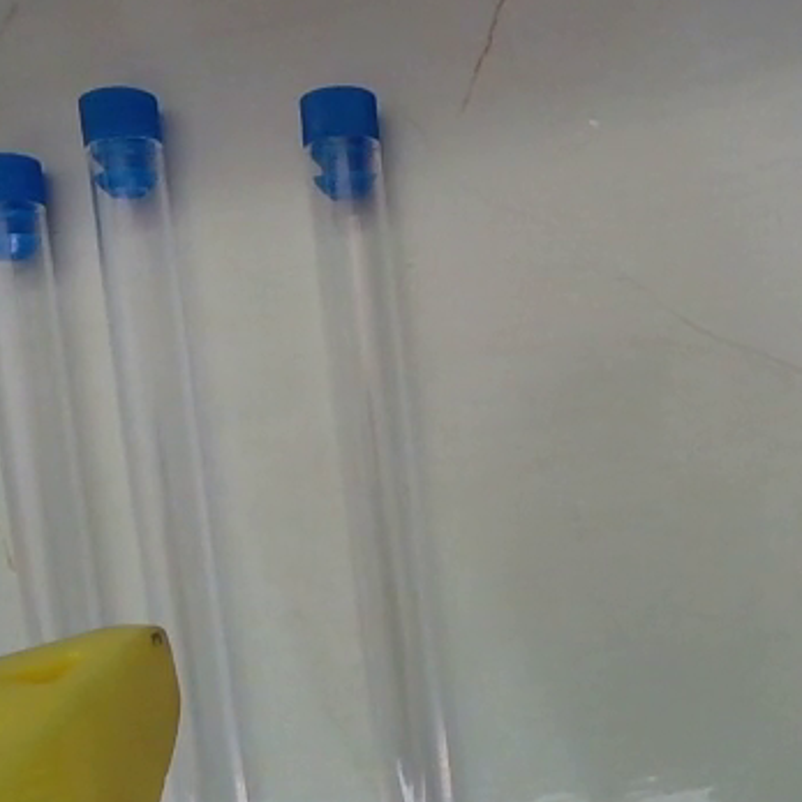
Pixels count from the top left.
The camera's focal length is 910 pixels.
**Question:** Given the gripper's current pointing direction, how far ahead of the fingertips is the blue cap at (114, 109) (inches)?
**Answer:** 4.6 inches.

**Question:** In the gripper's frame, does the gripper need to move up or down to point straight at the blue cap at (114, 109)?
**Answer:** Up.

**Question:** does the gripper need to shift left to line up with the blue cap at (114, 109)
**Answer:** Yes.

